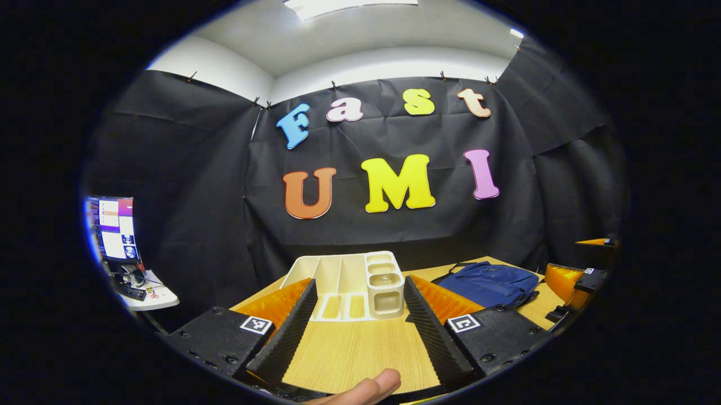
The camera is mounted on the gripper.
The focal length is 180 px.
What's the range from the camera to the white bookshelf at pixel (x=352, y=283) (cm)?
Seen from the camera, the white bookshelf at pixel (x=352, y=283) lies at a depth of 59.4 cm.
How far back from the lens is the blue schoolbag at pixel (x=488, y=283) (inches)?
Along the camera's viewing axis, the blue schoolbag at pixel (x=488, y=283) is 15.4 in out.
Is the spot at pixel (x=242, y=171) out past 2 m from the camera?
no
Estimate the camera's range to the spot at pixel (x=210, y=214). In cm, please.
The z-distance from the camera to the spot at pixel (x=210, y=214) is 67.2 cm.
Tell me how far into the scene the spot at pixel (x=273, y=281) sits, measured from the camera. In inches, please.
The distance between the lens and the spot at pixel (x=273, y=281) is 34.1 in.
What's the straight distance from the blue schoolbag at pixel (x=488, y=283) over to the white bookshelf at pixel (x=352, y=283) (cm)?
The white bookshelf at pixel (x=352, y=283) lies at a distance from the blue schoolbag at pixel (x=488, y=283) of about 47.2 cm.
